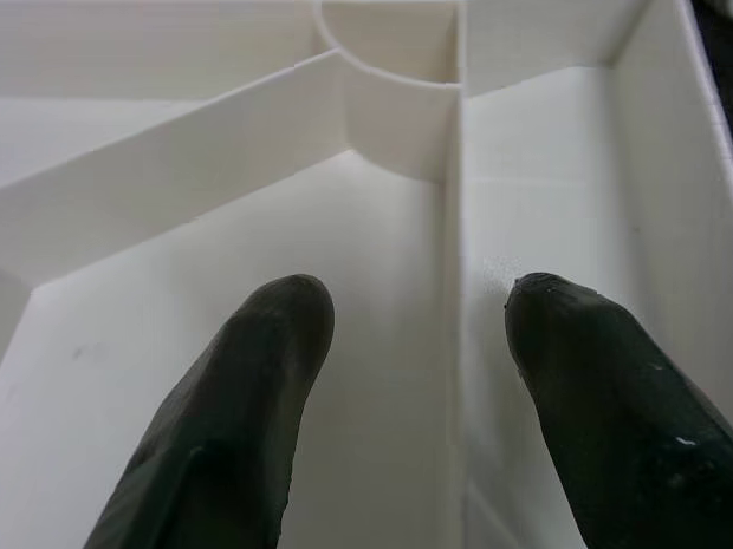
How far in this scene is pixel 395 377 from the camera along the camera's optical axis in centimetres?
10.7

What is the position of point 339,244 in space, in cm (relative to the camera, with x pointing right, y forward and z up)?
(-0.7, 13.4, 0.8)

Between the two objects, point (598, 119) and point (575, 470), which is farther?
point (598, 119)

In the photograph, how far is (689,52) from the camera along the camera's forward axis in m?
0.114

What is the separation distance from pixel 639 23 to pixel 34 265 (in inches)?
7.00

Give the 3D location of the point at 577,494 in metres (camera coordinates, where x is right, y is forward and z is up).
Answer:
(0.031, 0.070, -0.033)

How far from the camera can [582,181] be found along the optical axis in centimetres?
13.1

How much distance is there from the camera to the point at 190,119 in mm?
123

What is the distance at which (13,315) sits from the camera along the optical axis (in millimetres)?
131

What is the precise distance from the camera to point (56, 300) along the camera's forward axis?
136 millimetres

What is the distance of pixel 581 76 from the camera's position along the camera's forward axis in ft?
0.477

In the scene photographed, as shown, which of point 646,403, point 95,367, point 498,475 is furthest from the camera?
point 95,367

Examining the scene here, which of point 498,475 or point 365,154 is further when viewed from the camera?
point 365,154

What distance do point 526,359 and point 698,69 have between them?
0.085m

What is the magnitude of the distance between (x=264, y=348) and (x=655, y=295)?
0.301 ft

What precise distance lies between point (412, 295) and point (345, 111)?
55mm

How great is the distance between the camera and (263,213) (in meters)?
0.139
